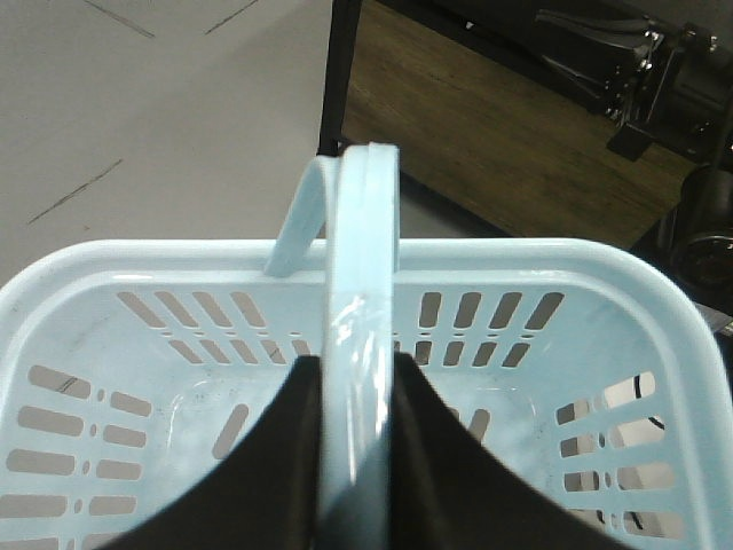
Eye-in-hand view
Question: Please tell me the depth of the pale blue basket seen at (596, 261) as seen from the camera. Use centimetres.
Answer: 21.5 cm

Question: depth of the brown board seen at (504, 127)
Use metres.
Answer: 1.165 m

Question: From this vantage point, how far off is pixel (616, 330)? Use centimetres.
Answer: 23.4 cm

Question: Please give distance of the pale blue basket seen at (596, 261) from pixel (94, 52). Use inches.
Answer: 72.4 in

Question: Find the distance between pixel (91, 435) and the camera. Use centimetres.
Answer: 27.5 cm

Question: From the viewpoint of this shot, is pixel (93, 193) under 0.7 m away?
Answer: no

